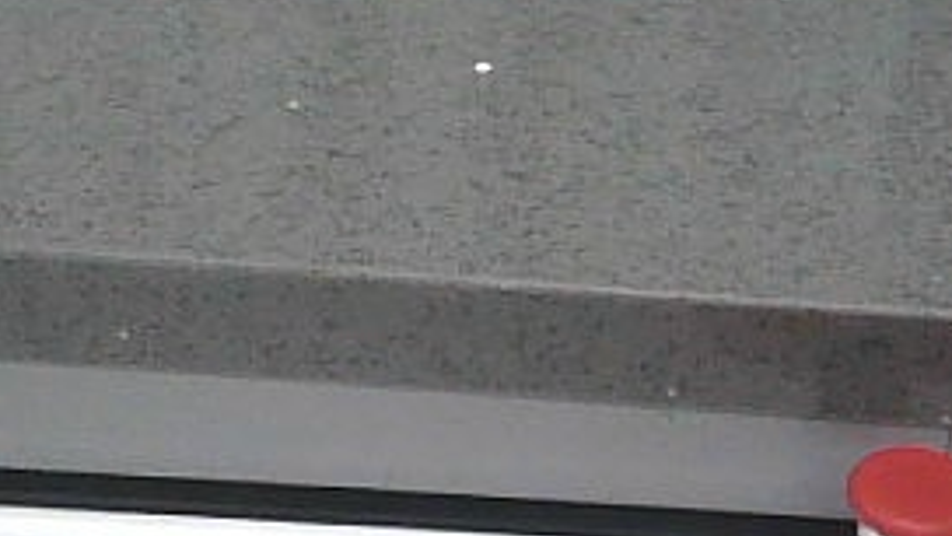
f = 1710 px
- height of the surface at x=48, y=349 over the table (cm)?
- 6.0 centimetres
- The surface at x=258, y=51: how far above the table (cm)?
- 9.8 centimetres
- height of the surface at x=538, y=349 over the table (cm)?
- 7.3 centimetres
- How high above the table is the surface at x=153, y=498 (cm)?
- 0.0 centimetres
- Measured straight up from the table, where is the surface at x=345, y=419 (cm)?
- 3.8 centimetres
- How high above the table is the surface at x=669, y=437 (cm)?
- 4.0 centimetres
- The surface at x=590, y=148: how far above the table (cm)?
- 9.7 centimetres
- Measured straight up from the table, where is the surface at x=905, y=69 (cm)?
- 9.7 centimetres
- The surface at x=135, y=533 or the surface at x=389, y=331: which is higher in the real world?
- the surface at x=389, y=331
